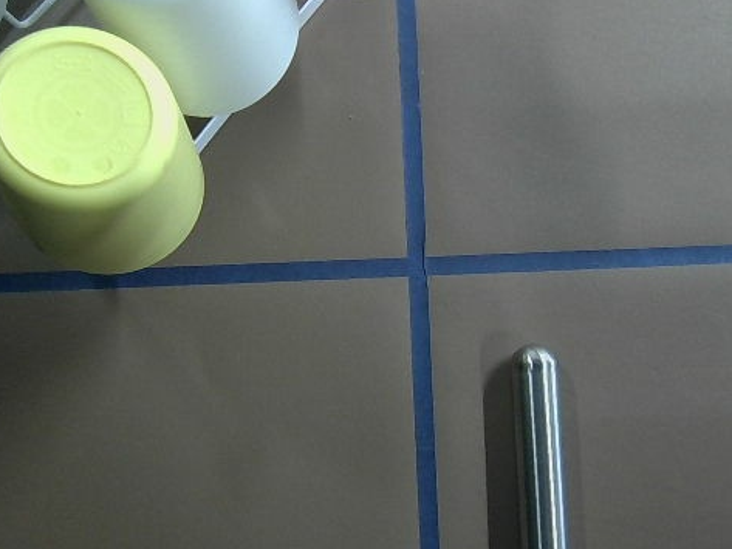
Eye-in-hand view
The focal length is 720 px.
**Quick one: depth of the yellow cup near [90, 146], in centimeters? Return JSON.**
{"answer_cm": 21.5}

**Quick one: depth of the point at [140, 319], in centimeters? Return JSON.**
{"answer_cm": 36.7}

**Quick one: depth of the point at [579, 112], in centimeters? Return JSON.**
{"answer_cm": 37.6}

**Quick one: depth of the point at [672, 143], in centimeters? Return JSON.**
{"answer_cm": 37.6}

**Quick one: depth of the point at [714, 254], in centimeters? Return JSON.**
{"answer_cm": 37.3}

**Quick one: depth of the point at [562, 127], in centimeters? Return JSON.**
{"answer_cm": 37.6}

